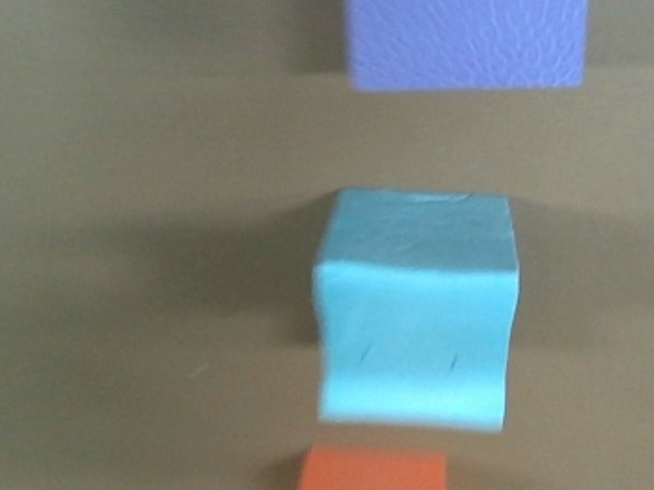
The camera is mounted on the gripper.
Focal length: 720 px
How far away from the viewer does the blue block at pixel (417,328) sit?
~21 cm
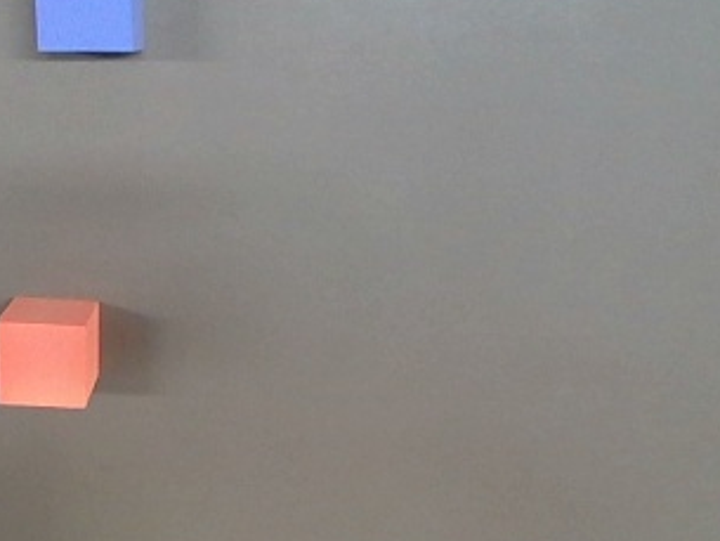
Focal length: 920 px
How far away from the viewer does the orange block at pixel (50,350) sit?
~60 cm
